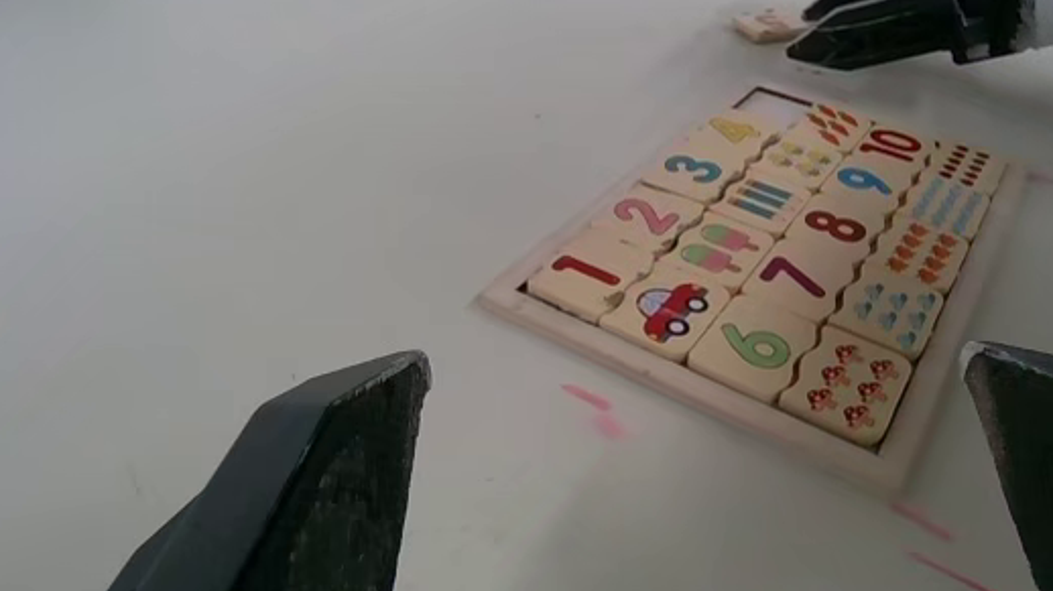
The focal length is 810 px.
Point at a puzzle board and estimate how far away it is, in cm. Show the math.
Position in the image: (783, 271)
Opposite edges: (624, 180), (962, 336)
Size in pixels = √((962 - 624)² + (336 - 180)²) = 372 px
Actual size ≈ 12.6 cm
Depth = focal length × actual size / size in pixels = 810 × 12.6 / 372 = 27.4 cm
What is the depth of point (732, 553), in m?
0.184
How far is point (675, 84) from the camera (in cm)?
37.1
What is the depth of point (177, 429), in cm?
19.6
